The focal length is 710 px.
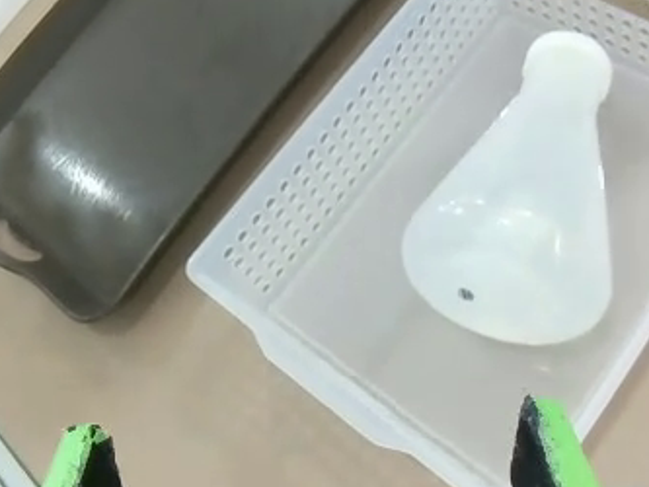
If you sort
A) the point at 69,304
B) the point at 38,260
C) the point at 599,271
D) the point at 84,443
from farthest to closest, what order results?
the point at 38,260
the point at 69,304
the point at 599,271
the point at 84,443

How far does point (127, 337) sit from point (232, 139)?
0.507 feet

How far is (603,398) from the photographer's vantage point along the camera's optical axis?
11.03 inches

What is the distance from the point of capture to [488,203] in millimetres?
335

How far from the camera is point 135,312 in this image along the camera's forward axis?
458 mm

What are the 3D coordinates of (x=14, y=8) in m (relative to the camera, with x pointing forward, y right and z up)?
(0.656, -0.318, 0.245)

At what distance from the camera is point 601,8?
394 millimetres

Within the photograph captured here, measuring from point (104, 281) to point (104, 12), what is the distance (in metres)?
0.278

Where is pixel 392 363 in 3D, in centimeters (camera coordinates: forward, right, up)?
(38.8, 3.8, -6.6)

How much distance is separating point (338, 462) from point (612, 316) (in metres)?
0.169

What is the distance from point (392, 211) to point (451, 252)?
3.62 inches

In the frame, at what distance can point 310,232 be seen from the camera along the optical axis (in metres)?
0.421

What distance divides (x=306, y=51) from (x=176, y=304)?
0.204 m

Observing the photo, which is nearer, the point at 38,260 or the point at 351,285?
the point at 351,285

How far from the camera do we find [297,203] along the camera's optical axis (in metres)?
0.400

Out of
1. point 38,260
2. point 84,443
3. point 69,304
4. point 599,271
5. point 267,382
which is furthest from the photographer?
point 38,260

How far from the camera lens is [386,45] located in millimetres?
394

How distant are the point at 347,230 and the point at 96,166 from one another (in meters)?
0.216

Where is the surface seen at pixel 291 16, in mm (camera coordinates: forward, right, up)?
(522, -25, 174)

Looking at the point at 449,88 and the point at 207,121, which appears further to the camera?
the point at 207,121

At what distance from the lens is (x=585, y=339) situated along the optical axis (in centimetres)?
35.9

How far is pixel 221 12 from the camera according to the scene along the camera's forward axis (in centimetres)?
55.1

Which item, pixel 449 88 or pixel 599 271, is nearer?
pixel 599 271
